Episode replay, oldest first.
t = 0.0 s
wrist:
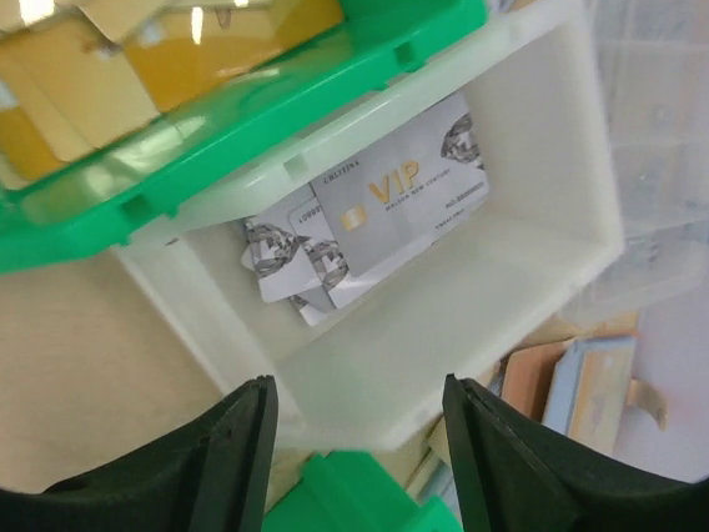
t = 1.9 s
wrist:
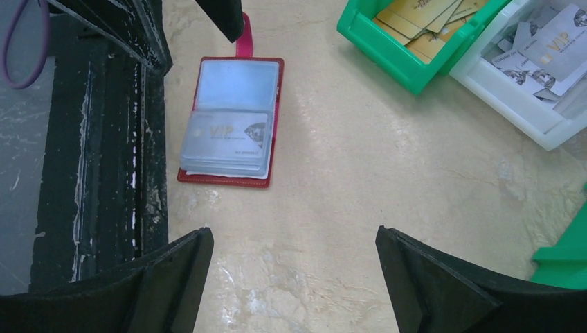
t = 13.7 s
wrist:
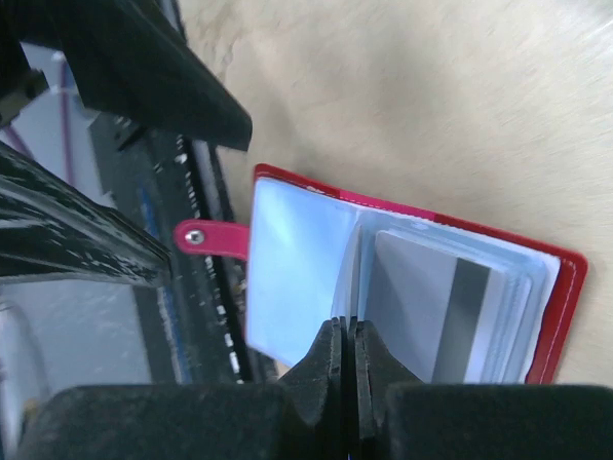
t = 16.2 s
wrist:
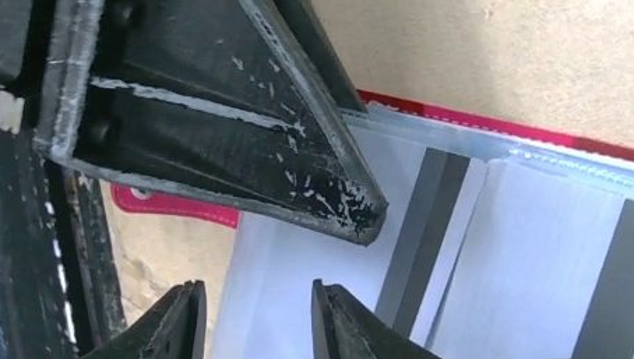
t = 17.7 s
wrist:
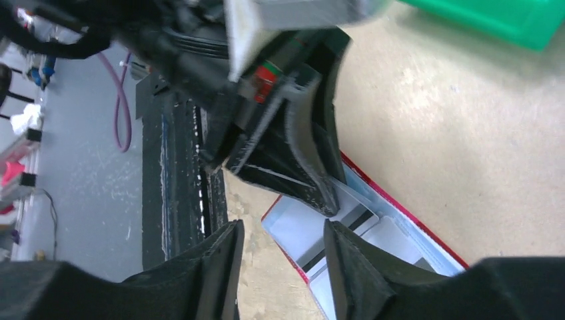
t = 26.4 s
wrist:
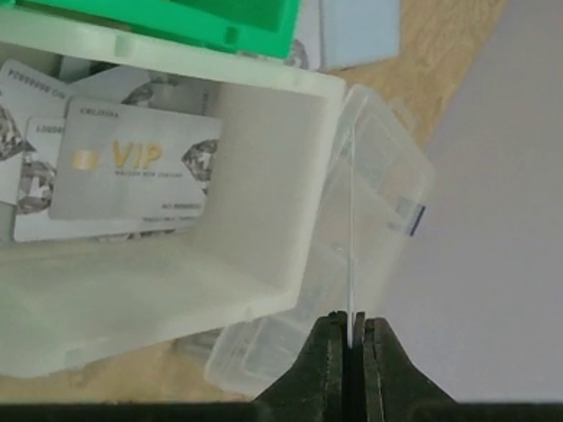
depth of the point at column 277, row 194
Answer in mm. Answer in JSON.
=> {"estimate_mm": 319}
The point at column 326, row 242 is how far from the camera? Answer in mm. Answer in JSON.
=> {"estimate_mm": 413}
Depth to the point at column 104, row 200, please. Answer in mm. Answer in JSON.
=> {"estimate_mm": 300}
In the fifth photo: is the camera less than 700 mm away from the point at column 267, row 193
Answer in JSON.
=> {"estimate": true}
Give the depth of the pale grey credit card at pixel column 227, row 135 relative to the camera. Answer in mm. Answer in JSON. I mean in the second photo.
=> {"estimate_mm": 328}
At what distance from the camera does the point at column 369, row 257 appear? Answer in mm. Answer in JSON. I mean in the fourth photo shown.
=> {"estimate_mm": 190}
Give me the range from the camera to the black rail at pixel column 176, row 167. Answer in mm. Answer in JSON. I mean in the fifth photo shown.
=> {"estimate_mm": 371}
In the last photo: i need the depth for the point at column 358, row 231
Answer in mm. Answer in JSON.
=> {"estimate_mm": 433}
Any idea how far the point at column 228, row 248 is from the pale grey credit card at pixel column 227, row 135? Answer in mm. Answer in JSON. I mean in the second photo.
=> {"estimate_mm": 120}
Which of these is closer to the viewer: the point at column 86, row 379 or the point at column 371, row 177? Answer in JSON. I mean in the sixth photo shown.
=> {"estimate": "point at column 86, row 379"}
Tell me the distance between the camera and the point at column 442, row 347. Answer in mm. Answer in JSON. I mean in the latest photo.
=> {"estimate_mm": 454}
